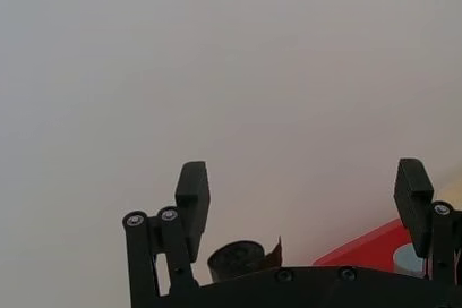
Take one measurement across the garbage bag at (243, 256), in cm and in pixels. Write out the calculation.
Physical size ≈ 6.1 cm
Edges: (208, 266), (281, 247)
Size in the image = √((281 - 208)² + (266 - 247)²) = 75 px
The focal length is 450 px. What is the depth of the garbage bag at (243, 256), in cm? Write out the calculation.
Depth = focal length · physical size / size in the image = 450 · 6.1 / 75 = 36.6 cm
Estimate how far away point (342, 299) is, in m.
0.11
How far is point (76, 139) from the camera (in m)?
0.43
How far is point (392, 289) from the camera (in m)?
0.11
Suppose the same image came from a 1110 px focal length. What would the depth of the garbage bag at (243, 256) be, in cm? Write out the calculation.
Depth = focal length · physical size / size in the image = 1110 · 6.1 / 75 = 90.3 cm
